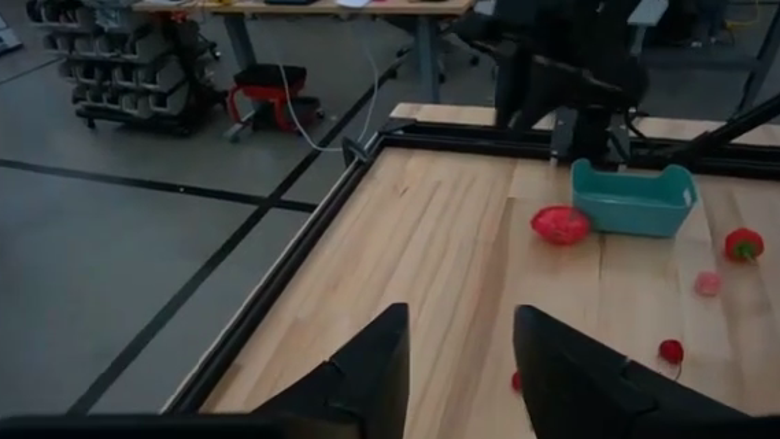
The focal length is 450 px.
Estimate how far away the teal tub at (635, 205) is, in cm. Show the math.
Physical size ≈ 15.1 cm
Opposite edges: (573, 195), (693, 202)
Size in the image = sqrt((693 - 573)^2 + (202 - 195)^2) = 120 px
Distance = focal length * physical size / size in the image = 450 * 15.1 / 120 = 56.6 cm
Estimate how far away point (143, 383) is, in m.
1.513
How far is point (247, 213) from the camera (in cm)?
223.2
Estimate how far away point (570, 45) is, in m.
0.387
